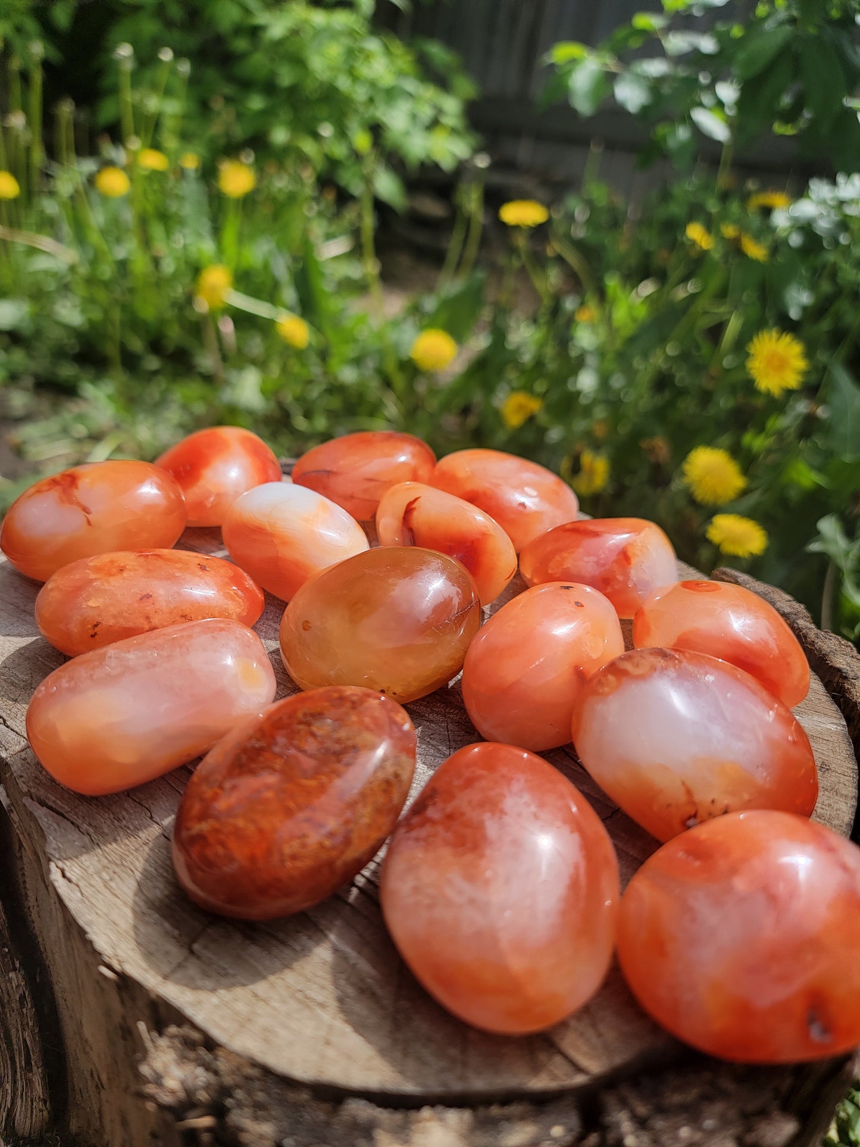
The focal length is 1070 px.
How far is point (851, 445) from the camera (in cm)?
58.5
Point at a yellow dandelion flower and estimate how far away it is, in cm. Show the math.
Position in the image: (776, 361)
Endpoints: (768, 330), (782, 391)
Size in the image = √((782 - 768)² + (391 - 330)²) = 63 px
Actual size ≈ 3.5 cm
Depth = focal length · actual size / size in the image = 1070 · 3.5 / 63 = 59.4 cm
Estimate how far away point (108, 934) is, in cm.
29.7
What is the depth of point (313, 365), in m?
0.820
